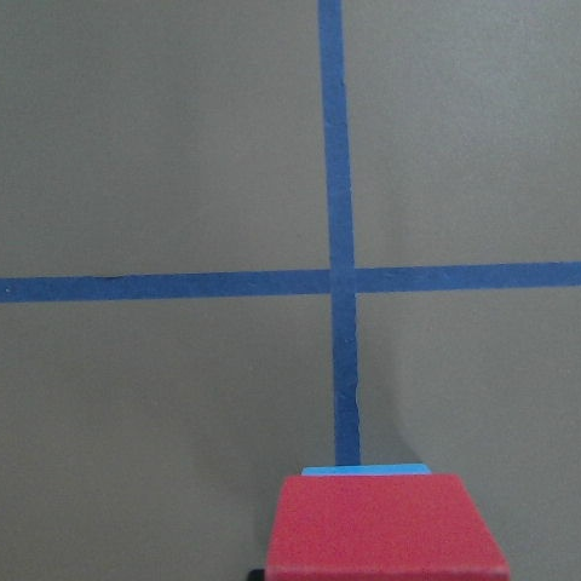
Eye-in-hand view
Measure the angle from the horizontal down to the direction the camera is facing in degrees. 82
